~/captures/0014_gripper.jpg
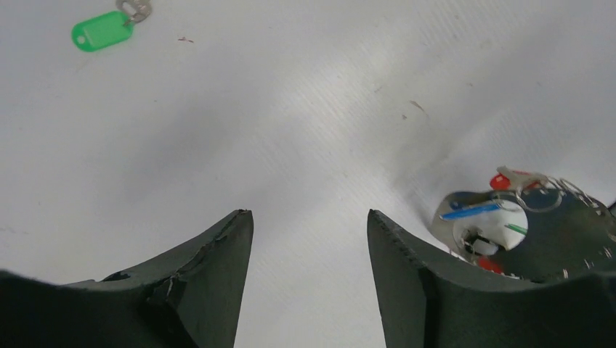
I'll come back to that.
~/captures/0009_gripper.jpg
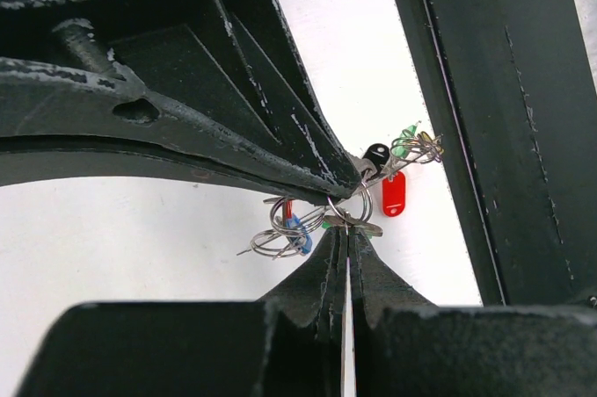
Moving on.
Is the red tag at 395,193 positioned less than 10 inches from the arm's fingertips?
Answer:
yes
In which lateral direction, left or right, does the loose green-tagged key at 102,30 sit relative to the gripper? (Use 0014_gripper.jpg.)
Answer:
left
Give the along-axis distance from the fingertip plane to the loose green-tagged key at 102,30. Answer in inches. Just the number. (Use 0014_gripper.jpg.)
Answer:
6.8
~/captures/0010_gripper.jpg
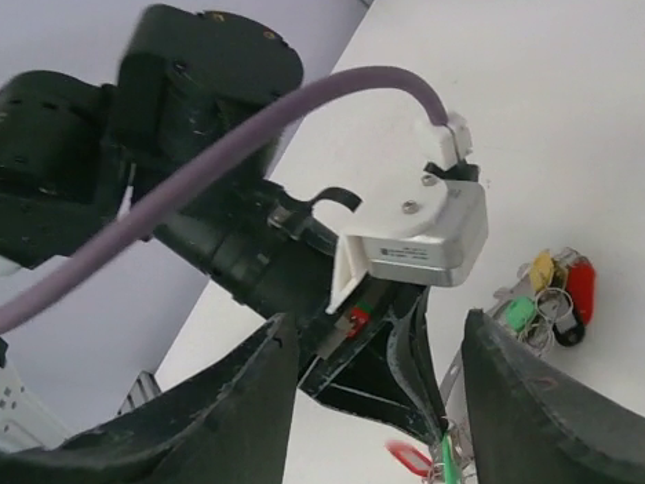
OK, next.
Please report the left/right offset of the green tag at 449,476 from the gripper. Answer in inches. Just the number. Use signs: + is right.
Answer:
+1.5
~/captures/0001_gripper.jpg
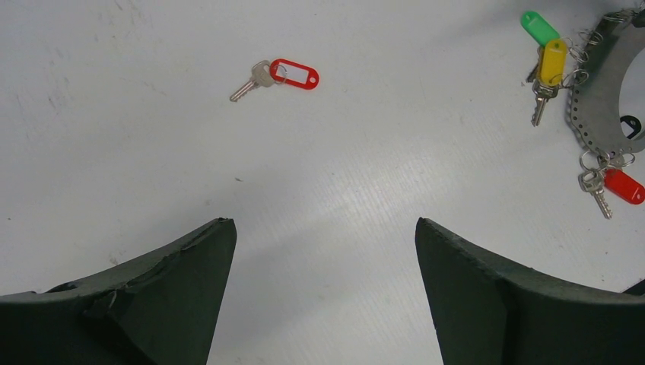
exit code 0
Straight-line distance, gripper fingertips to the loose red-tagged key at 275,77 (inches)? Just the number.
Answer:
8.4
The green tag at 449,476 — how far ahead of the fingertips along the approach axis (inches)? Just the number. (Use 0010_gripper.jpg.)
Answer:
1.4
